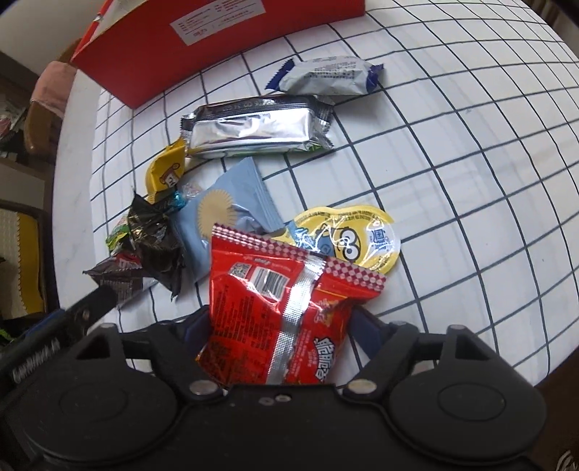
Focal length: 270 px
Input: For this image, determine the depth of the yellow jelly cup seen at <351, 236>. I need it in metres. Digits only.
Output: 0.16
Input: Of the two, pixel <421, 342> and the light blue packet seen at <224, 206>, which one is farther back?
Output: light blue packet seen at <224, 206>
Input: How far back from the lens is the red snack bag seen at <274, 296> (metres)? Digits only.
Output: 0.12
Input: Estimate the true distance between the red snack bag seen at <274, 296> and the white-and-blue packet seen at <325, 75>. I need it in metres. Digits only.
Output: 0.14
